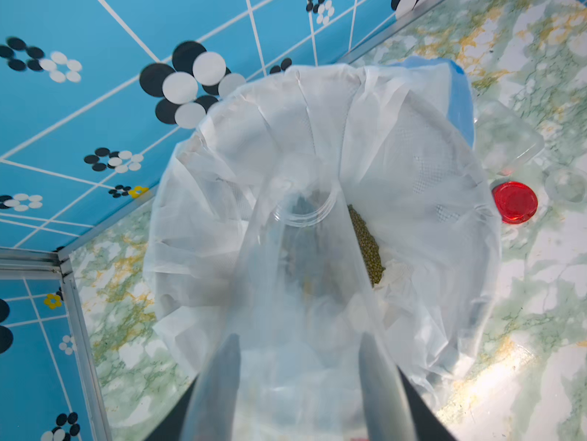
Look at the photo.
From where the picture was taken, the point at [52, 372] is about 44cm away.
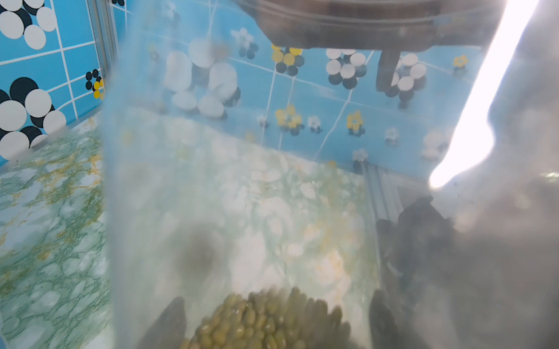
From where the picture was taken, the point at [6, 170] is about 44cm away.
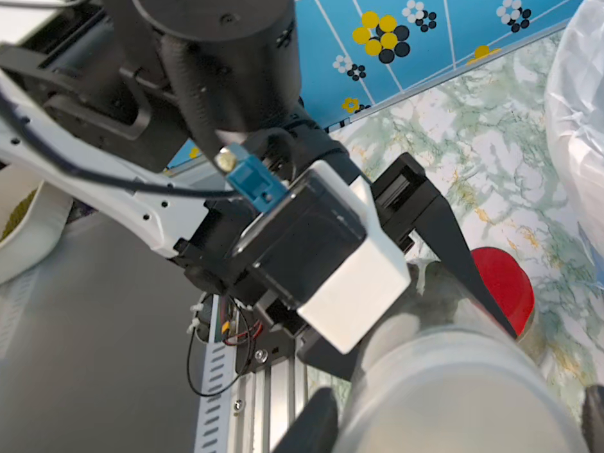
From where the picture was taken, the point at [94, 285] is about 81cm away.
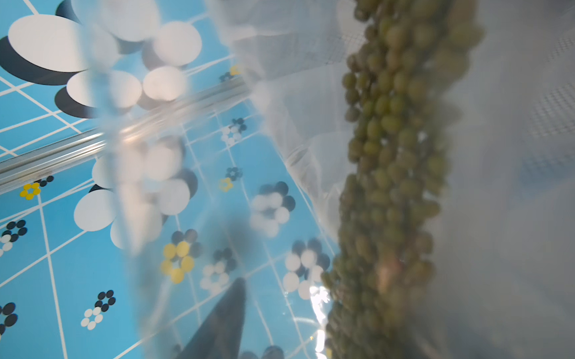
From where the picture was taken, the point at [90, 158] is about 47cm away.
